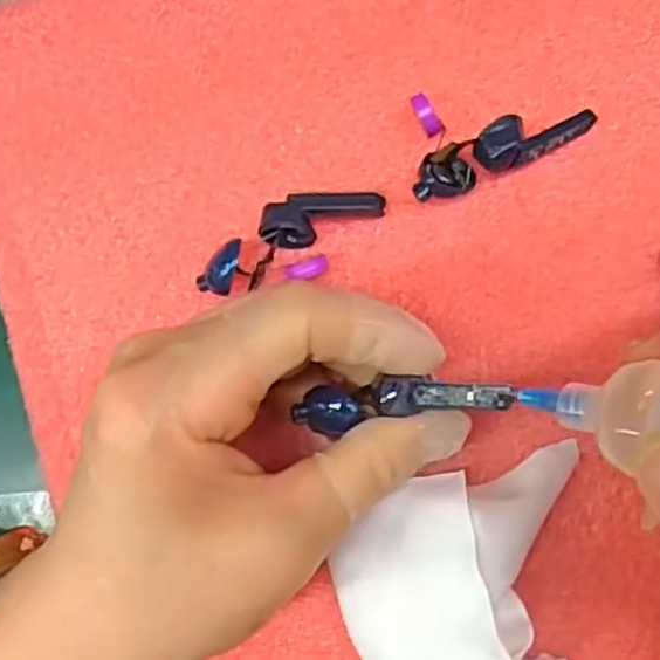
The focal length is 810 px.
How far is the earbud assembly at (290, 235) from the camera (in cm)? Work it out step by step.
Opposite edges: (199, 289), (374, 191)
Physical span: about 5.7 cm
Apparent span = sqrt((374 - 199)^2 + (289 - 191)^2) = 201 px
Distance from the camera = focal length * physical span / apparent span = 810 * 5.7 / 201 = 23.0 cm
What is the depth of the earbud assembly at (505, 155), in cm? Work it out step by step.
Opposite edges: (414, 197), (589, 109)
Physical span: about 5.5 cm
Apparent span = sqrt((589 - 414)^2 + (197 - 109)^2) = 196 px
Distance from the camera = focal length * physical span / apparent span = 810 * 5.5 / 196 = 22.7 cm
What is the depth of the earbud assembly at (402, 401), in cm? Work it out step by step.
Opposite edges: (292, 421), (509, 385)
Physical span: about 5.5 cm
Apparent span = sqrt((509 - 292)^2 + (421 - 385)^2) = 220 px
Distance from the camera = focal length * physical span / apparent span = 810 * 5.5 / 220 = 20.2 cm
